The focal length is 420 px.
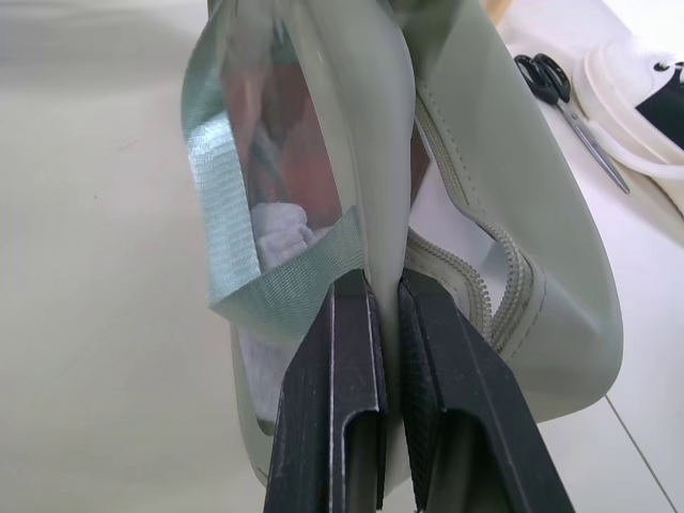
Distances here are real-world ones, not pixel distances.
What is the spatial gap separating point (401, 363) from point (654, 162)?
16.41 inches

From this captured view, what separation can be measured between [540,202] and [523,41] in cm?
44.1

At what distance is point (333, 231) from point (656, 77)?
1.377 feet

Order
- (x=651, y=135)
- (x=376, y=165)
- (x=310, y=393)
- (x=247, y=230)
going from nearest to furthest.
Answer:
(x=310, y=393) → (x=376, y=165) → (x=247, y=230) → (x=651, y=135)

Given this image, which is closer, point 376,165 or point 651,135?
point 376,165

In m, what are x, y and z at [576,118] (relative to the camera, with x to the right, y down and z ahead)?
(0.233, -0.135, 0.411)

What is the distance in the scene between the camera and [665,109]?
36.4cm

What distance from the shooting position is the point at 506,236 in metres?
0.103

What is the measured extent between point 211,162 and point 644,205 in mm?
385

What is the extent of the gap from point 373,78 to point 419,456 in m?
0.079

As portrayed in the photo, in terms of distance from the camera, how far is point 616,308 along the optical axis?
10.4 cm

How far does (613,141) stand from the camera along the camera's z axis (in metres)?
0.395

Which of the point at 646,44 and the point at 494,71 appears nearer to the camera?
the point at 494,71

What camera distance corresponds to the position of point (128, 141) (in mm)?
241

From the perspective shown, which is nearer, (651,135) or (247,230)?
(247,230)

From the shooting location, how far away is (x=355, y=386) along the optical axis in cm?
6.1

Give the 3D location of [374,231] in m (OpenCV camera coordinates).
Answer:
(0.008, -0.005, 0.088)

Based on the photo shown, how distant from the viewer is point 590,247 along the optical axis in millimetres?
111

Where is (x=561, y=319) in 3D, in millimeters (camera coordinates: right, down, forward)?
(50, 14, 93)

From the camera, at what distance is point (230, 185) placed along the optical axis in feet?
0.598

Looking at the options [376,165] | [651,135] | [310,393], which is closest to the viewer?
[310,393]

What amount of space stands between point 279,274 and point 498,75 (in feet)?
0.283

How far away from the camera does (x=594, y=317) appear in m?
0.100
